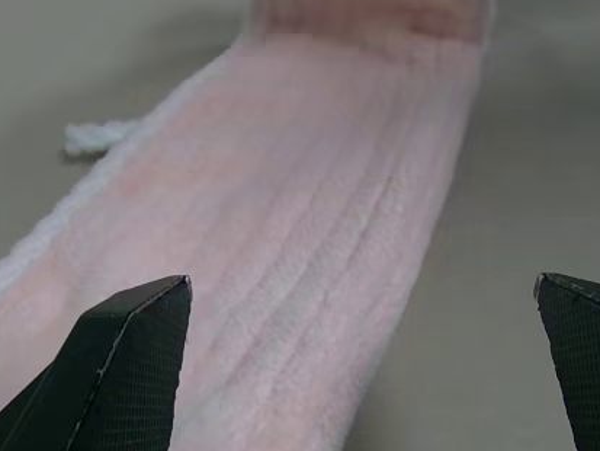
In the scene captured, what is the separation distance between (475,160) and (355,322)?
9.5 centimetres

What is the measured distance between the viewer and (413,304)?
168 mm

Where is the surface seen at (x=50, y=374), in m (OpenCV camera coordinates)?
(-0.030, 0.018, 0.068)

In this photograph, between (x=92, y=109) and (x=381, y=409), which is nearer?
(x=381, y=409)

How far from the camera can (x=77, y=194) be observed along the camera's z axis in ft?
0.672

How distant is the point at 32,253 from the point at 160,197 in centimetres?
4.5

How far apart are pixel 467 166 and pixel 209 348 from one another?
12.3 cm

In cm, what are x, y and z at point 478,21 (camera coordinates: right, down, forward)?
(8.7, -10.0, 27.9)

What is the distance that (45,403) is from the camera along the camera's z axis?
6.4cm

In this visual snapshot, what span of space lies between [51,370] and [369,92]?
0.205m

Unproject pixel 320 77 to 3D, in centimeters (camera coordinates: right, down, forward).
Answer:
(0.9, -6.6, 25.7)

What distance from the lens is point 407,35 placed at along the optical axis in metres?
0.280

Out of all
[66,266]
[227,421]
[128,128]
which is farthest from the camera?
[128,128]

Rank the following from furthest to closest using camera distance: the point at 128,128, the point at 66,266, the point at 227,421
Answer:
the point at 128,128
the point at 66,266
the point at 227,421

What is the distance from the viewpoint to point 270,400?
13.9 cm

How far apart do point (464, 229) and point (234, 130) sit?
0.097 meters

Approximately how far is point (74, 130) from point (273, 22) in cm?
11.5

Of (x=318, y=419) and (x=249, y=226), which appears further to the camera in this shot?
(x=249, y=226)

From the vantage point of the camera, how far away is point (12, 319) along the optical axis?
162 mm

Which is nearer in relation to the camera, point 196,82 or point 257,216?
point 257,216

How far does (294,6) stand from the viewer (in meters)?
0.287

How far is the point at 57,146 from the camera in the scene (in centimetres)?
23.1

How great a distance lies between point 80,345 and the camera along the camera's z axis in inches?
2.83
